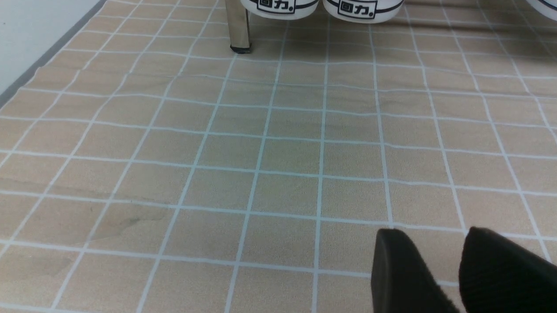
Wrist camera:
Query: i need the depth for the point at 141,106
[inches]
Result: 13.7 in
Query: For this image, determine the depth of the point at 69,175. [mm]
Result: 287 mm
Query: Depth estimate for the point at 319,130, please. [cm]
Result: 32.8 cm
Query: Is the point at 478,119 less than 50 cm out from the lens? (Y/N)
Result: Y
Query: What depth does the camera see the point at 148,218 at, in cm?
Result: 26.0 cm
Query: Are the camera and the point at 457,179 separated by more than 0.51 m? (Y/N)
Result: N
